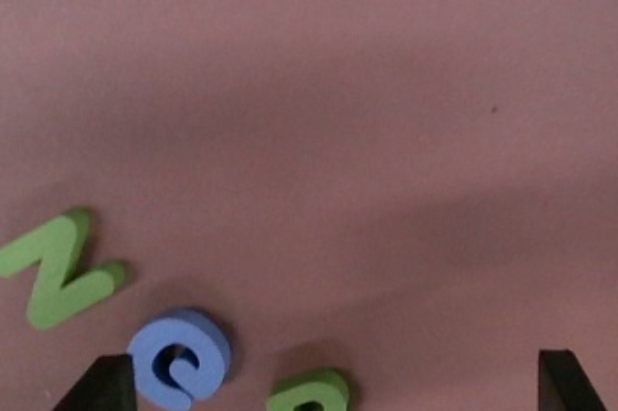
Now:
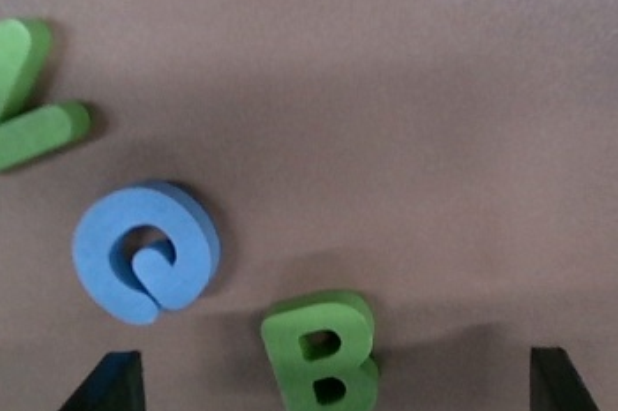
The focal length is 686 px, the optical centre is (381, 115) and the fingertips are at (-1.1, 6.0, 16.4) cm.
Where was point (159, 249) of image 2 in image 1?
[186, 359]
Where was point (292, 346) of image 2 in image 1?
out of view
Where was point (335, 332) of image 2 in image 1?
[319, 402]
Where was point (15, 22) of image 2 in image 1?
[64, 217]
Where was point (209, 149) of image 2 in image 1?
[213, 282]
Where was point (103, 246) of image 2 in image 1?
[147, 361]
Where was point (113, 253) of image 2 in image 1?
[155, 365]
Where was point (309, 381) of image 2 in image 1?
out of view
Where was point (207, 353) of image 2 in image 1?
out of view
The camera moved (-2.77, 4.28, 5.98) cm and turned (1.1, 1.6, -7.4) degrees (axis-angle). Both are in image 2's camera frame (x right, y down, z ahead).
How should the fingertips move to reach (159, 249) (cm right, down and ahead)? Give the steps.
Match in image 1: (186, 359)
Lens distortion: small
With the camera's turn undone = (186, 359) rotated by (-1.1, -1.6, 7.4) degrees = (133, 347)
Shift in y = 347 - 249 = 98 px
Pixels from centre = 347 - 115 = 232 px
Depth = (focal length * move down - pixels from centre * move ahead) / shift = (686 * 4.28 - 232 * 5.98) / 98 = (2936.08 - 1387.36) / 98 = 1548.72 / 98 = 15.8 cm
Right of the camera = (x - centre x) * depth / focal length = (159 - 381) * 15.8 / 686 = -5.1 cm
Down from the camera = (y - centre y) * depth / focal length = (249 - 115) * 15.8 / 686 = 3.1 cm
Offset = (right, down, depth) - fingertips = (-5.1, 3.1, 15.8) - (-1.1, 6.0, 16.4) = (-4.0, -2.9, -0.6) cm
Is that point where the fingertips would close? no
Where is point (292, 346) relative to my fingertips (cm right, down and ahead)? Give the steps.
Match in image 1: out of view, so can't triangulate
Depth ~ 15.8 cm
Right of the camera = (x - centre x) * depth / focal length = (292 - 381) * 15.8 / 686 = -2.0 cm
Down from the camera = (y - centre y) * depth / focal length = (346 - 115) * 15.8 / 686 = 5.3 cm
Offset = (right, down, depth) - fingertips = (-2.0, 5.3, 15.8) - (-1.1, 6.0, 16.4) = (-0.9, -0.7, -0.6) cm
Is that point where the fingertips would close? yes
